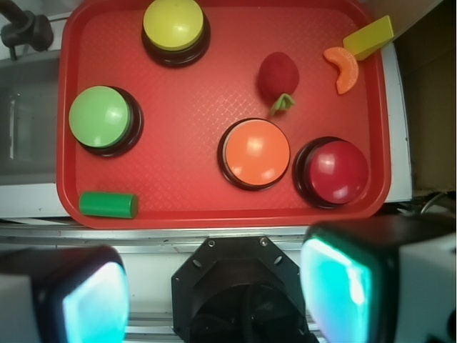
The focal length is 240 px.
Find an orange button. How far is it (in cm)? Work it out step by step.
Position in the image: (255, 151)
Edges: (255, 118), (255, 186)
Size in pixels = 186 - 118 = 68 px
Physical size ≈ 7.6 cm
Distance = focal length · physical size / size in pixels = 240 · 7.6 / 68 = 26.8 cm
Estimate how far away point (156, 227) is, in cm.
27.5
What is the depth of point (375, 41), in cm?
25.7
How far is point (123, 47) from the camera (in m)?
0.295
